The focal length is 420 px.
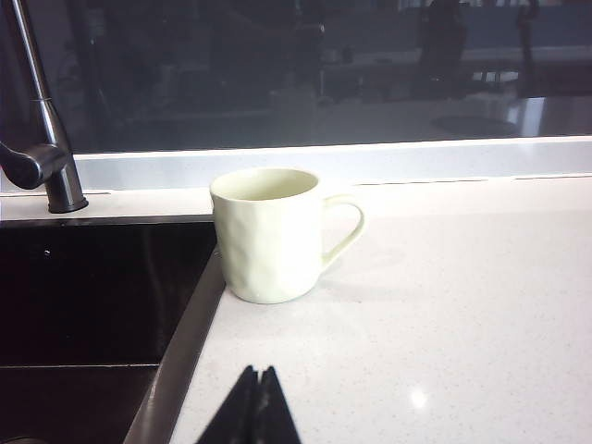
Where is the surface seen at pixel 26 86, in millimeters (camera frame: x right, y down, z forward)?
(-330, -161, 505)

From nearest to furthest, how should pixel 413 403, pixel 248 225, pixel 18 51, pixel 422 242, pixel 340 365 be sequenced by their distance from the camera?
pixel 413 403 < pixel 340 365 < pixel 248 225 < pixel 422 242 < pixel 18 51

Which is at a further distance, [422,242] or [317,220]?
[422,242]

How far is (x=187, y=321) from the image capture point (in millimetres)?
320

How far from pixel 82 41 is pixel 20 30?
0.281ft

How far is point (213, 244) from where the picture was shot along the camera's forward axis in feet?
1.643

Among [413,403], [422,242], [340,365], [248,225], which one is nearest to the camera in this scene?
[413,403]

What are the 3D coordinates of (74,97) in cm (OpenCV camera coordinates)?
(-31.5, -17.1, 58.7)

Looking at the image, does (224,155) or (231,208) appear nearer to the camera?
(231,208)

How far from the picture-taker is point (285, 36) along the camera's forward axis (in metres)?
0.562

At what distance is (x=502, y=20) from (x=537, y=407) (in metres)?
0.504

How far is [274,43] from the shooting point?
565 mm

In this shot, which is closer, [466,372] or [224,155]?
[466,372]

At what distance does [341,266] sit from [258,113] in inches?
11.87

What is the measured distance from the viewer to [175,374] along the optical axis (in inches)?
10.64

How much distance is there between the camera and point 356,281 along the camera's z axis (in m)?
0.366

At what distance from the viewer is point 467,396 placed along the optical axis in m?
0.246

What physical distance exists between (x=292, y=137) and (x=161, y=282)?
27.0cm

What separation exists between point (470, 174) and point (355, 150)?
16.9 cm

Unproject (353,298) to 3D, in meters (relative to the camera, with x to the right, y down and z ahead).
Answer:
(0.043, 0.063, 0.343)

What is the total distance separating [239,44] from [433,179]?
329mm

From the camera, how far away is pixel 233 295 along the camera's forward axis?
35.3cm

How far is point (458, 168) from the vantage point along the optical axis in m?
0.602
